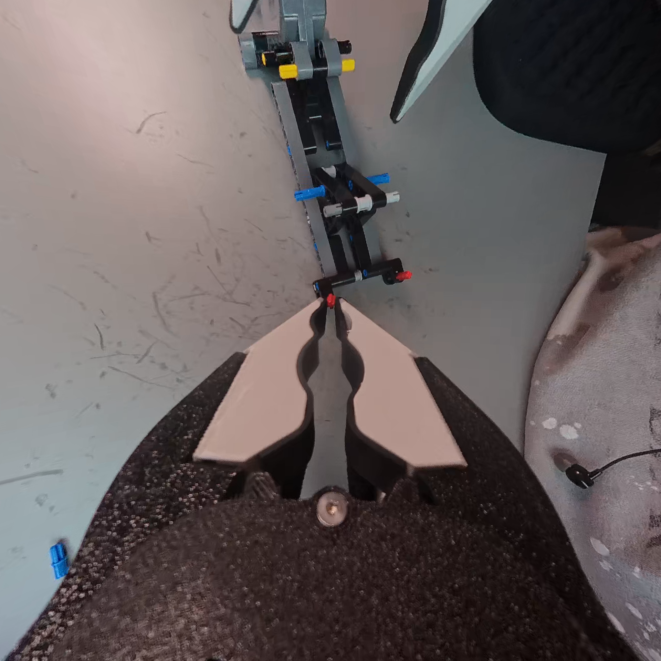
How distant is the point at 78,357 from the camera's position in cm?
15.0

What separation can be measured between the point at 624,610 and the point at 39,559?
1.076ft

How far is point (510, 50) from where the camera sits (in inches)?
7.61

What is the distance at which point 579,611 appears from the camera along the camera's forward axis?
43 mm

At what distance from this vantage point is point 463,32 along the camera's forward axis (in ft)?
0.417

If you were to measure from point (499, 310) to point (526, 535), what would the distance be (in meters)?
0.189

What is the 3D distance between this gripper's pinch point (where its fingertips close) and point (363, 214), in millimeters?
54

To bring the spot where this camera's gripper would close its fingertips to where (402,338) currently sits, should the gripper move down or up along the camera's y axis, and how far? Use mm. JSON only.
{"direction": "down", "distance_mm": 20}

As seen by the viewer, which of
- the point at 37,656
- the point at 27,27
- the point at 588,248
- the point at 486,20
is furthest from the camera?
the point at 588,248

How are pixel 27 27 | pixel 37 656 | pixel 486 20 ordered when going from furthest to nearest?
pixel 486 20 > pixel 27 27 > pixel 37 656

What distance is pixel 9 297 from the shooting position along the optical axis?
144mm

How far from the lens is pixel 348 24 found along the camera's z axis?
0.189 metres

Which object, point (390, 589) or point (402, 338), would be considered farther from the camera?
point (402, 338)

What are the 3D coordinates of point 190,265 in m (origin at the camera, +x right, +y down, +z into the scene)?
(-0.082, -0.039, 0.164)

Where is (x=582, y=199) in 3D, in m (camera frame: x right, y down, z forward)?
(0.207, -0.108, 0.228)

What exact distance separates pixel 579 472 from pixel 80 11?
0.399 metres

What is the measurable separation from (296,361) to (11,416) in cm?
16.4

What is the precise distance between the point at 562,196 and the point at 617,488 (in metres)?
0.211

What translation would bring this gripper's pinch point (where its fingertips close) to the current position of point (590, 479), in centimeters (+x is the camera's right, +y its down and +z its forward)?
(16.3, 10.7, 2.1)

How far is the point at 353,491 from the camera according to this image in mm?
180

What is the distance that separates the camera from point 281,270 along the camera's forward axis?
175mm

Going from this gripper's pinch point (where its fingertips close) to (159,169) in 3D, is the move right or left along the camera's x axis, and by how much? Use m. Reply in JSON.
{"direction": "left", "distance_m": 0.099}

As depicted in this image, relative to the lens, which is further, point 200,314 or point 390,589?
point 200,314

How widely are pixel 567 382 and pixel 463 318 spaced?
83 millimetres

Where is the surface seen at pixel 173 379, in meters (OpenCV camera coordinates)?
(-0.091, 0.029, 0.160)

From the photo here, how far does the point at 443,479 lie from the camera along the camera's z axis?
6.1 cm

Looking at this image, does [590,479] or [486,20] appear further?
[486,20]
